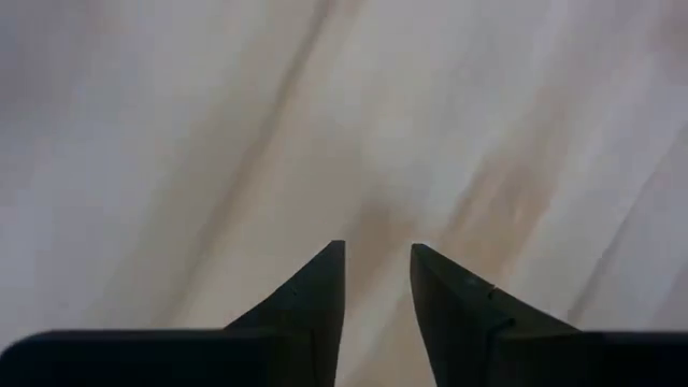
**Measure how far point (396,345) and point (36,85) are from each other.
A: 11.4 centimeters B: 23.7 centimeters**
B

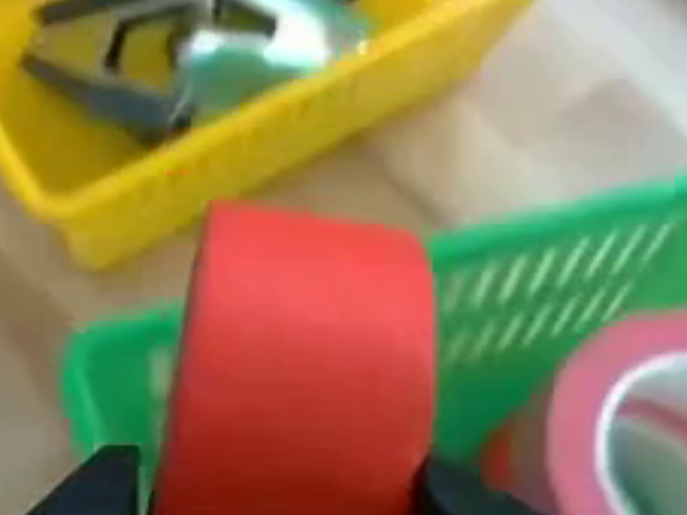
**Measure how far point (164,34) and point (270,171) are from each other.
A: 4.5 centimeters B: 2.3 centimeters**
A

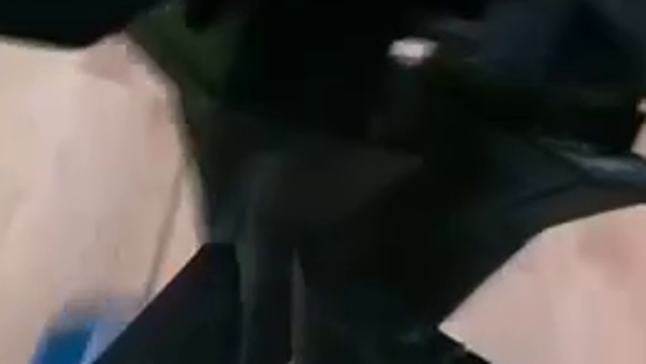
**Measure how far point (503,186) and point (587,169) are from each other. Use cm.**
1.8 centimeters.

